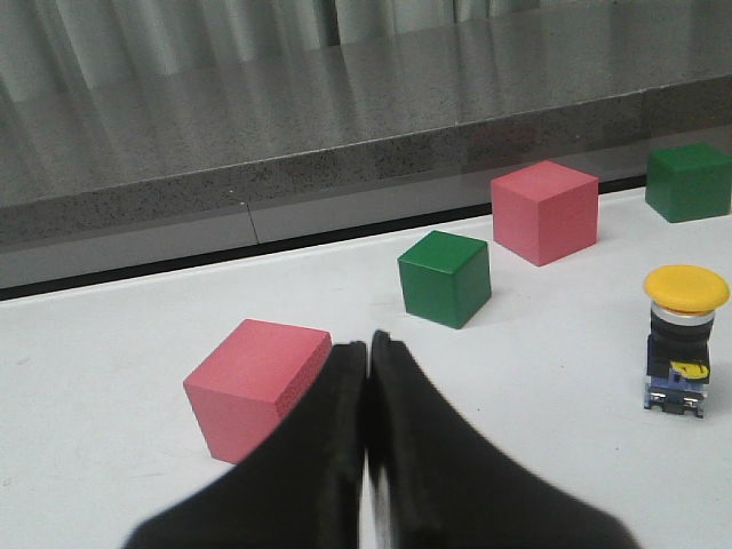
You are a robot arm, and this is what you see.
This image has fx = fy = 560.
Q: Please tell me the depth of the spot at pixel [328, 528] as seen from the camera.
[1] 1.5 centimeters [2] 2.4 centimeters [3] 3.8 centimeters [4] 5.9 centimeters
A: 4
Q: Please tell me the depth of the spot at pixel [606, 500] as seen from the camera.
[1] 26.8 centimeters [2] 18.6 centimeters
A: 1
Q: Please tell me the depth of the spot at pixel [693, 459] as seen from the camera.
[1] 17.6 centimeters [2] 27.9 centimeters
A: 2
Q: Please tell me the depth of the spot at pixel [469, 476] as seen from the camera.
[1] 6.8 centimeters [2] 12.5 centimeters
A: 1
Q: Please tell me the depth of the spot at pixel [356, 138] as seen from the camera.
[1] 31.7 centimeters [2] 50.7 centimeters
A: 2
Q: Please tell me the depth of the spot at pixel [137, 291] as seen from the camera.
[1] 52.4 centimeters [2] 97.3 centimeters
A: 1
